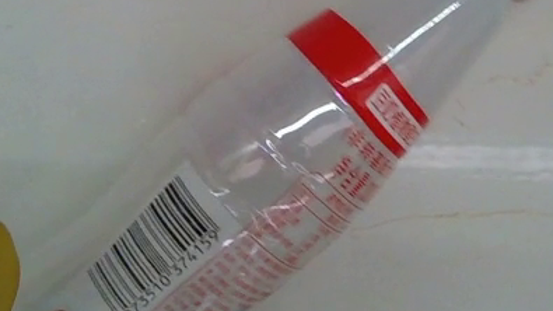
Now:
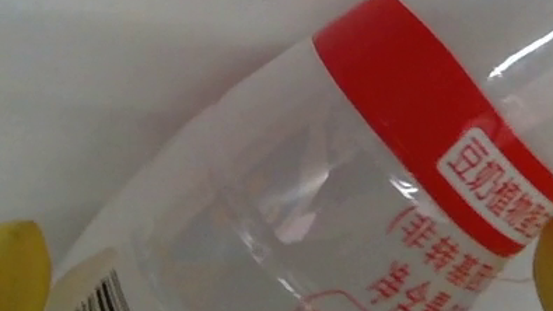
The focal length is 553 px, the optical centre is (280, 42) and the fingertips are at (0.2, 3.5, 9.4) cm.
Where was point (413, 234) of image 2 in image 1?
[353, 139]
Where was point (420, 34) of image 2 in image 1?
[350, 31]
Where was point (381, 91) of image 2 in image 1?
[331, 61]
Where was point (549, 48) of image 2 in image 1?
[421, 39]
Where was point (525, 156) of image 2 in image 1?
[408, 98]
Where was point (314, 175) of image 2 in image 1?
[296, 108]
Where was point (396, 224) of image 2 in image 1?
[345, 134]
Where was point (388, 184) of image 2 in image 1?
[339, 112]
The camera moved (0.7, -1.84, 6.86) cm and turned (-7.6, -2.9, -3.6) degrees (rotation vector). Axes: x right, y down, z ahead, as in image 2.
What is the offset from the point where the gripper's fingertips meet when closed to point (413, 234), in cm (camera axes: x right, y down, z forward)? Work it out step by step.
Same point in image 1: (353, 139)
Lens distortion: small
Corrected for the turn = (353, 139) rotated by (7.6, 2.9, 3.6) degrees = (376, 70)
Shift in y = 70 - 234 = -164 px
Pixels from centre = 70 - 42 = 28 px
Depth = (focal length × move down - pixels from centre × move ahead) / shift = (553 × (-1.84) - 28 × 6.86) / (-164) = (-1017.52 - 192.08) / (-164) = -1209.6 / (-164) = 7.4 cm
Right of the camera = (x - centre x) × depth / focal length = (413 - 280) × 7.4 / 553 = 1.8 cm
Down from the camera = (y - centre y) × depth / focal length = (234 - 42) × 7.4 / 553 = 2.6 cm
From the fingertips = (right, down, depth) - fingertips = (1.8, 2.6, 7.4) - (0.2, 3.5, 9.4) = (1.6, -0.9, -2.0) cm
Between the fingers? maybe
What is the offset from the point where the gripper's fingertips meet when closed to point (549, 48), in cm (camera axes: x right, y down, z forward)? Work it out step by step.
Same point in image 1: (421, 39)
Lens distortion: small
Corrected for the turn = (421, 39) rotated by (7.6, 2.9, 3.6) degrees = (455, -25)
Shift in x = 455 - 549 = -94 px
Pixels from centre = 455 - 280 = 175 px
Depth = (focal length × move right - pixels from centre × move ahead) / shift = (553 × 0.7 - 175 × 6.86) / (-94) = (387.1 - 1200.5) / (-94) = -813.4 / (-94) = 8.7 cm
Right of the camera = (x - centre x) × depth / focal length = (549 - 280) × 8.7 / 553 = 4.2 cm
Down from the camera = (y - centre y) × depth / focal length = (48 - 42) × 8.7 / 553 = 0.1 cm
From the fingertips = (right, down, depth) - fingertips = (4.2, 0.1, 8.7) - (0.2, 3.5, 9.4) = (4.0, -3.4, -0.7) cm
Between the fingers? no
